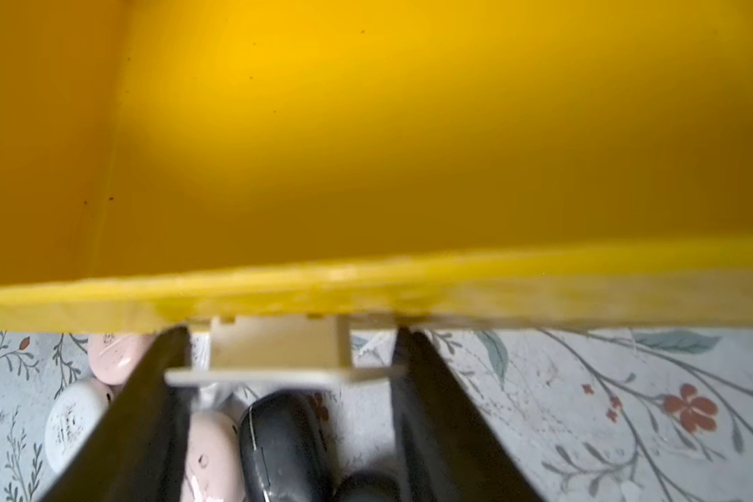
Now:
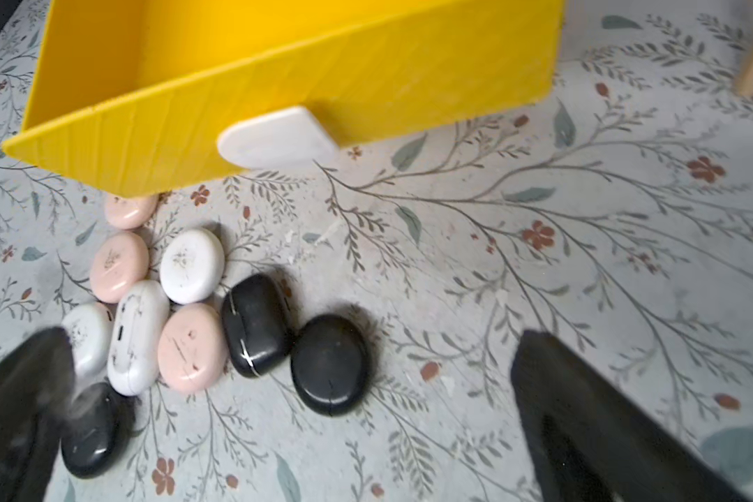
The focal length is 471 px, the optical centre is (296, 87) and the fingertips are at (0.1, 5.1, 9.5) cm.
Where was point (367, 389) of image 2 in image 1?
out of view
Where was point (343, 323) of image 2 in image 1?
[400, 496]
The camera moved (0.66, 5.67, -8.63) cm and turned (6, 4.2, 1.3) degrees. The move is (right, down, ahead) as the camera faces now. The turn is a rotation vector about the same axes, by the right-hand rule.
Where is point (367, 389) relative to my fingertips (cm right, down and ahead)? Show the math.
Match in image 1: out of view, so can't triangulate
Depth ≈ 26.3 cm
Right of the camera ≈ 4.0 cm
Down from the camera ≈ 15.8 cm
From the fingertips = (right, down, depth) − fingertips = (4.0, 15.8, 26.3) − (0.1, 5.1, 9.5) = (3.9, 10.7, 16.8) cm
Is that point where the fingertips would close? no
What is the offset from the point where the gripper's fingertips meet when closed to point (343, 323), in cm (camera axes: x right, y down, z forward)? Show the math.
Match in image 1: (400, 496)
Lens distortion: small
With the camera's turn undone = (400, 496) rotated by (-6, -4.2, -1.3) degrees = (384, 582)
Shift in y = 582 − 323 = 259 px
Pixels from centre = 582 − 87 = 495 px
Depth = (focal length × move down − pixels from centre × move ahead) / shift = (471 × 5.67 − 495 × (-8.63)) / 259 = (2670.57 − (-4271.85)) / 259 = 6942.42 / 259 = 26.8 cm
Right of the camera ≈ 2.7 cm
Down from the camera ≈ 12.6 cm
From the fingertips = (right, down, depth) − fingertips = (2.7, 12.6, 26.8) − (0.1, 5.1, 9.5) = (2.6, 7.5, 17.3) cm
Is that point where the fingertips would close? no
